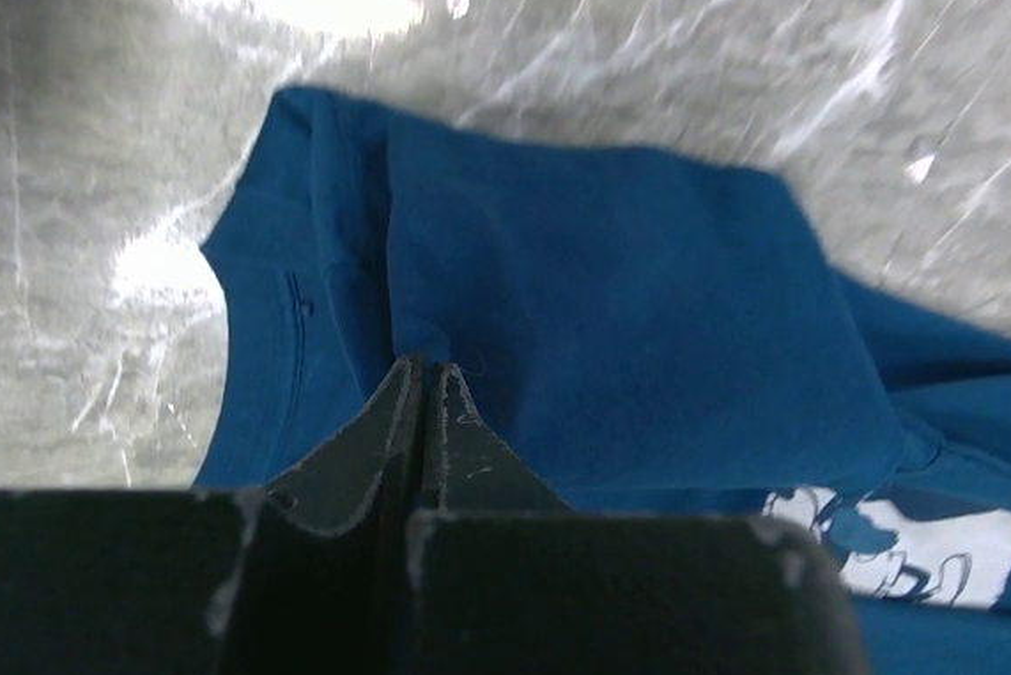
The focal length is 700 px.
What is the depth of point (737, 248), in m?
0.244
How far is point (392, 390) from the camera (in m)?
0.121
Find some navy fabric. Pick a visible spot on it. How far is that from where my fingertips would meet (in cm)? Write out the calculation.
Where the fingertips would meet: pixel (431, 375), depth ≈ 14.9 cm
Navy fabric: pixel (641, 307), depth ≈ 23.8 cm
Ahead = object depth - fingertip depth = 23.8 - 14.9 = 8.9 cm
Right of the fingertips ≈ 6.8 cm
Down from the fingertips ≈ -1.3 cm
Total distance = √(ahead² + right² + down²) = √(8.9² + 6.8² + (-1.3)²) = 11.3 cm
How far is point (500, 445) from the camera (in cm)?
9.7
